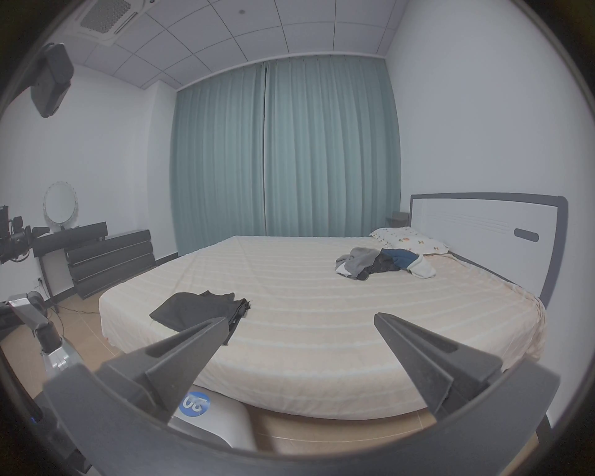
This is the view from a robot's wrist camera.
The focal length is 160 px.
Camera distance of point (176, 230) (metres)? ~2.286m
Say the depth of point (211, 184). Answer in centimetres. ~203.5cm
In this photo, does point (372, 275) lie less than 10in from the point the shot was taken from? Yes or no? no
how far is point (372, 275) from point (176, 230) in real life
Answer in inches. ~112.7in
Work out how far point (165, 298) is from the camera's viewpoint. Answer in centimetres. ~52.6cm
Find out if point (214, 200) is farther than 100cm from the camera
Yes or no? yes
